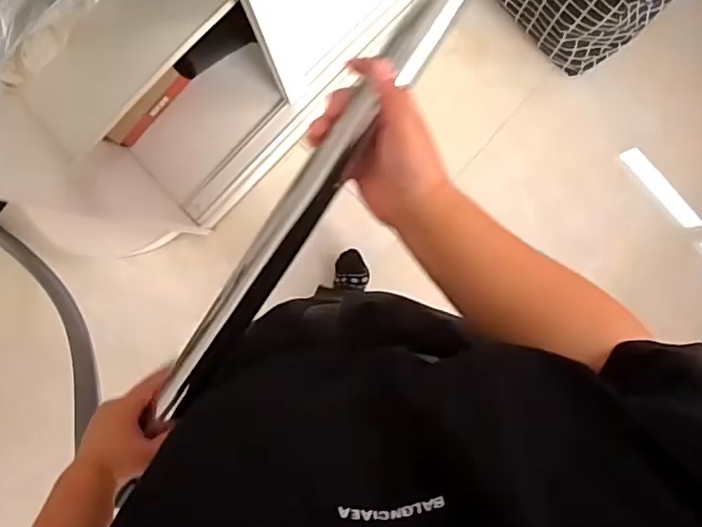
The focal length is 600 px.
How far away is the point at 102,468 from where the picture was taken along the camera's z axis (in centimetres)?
50.4

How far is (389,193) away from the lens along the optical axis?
46.5cm

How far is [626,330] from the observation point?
412 millimetres

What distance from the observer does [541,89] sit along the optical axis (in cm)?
139.5

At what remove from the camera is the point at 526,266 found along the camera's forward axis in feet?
1.355

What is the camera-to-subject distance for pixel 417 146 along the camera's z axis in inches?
17.96

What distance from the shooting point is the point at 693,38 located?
5.412ft

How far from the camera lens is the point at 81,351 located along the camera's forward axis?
3.545ft

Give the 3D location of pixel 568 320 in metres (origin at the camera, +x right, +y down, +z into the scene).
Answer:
(0.150, 0.042, 0.397)

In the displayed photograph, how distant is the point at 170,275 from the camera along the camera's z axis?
4.559 ft
